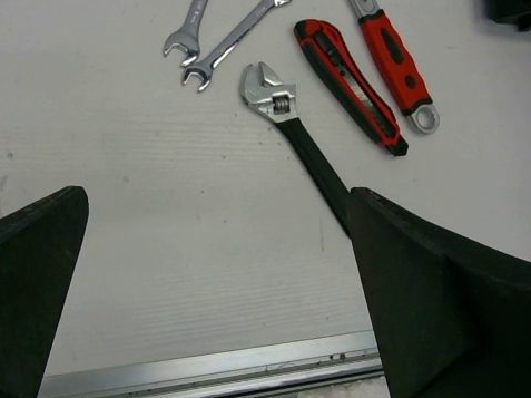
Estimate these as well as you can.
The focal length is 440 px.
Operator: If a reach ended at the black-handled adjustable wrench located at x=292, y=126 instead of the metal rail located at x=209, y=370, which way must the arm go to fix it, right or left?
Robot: left
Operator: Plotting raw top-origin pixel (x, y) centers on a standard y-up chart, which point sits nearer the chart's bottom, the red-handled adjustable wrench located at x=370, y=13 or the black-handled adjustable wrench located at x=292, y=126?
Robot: the red-handled adjustable wrench
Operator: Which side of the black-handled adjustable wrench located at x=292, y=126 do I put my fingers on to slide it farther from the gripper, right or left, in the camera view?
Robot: left
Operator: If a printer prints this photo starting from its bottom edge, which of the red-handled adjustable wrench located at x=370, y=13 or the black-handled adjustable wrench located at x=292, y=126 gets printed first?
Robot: the black-handled adjustable wrench
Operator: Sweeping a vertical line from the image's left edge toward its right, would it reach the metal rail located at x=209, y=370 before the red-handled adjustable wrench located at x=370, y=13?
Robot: yes
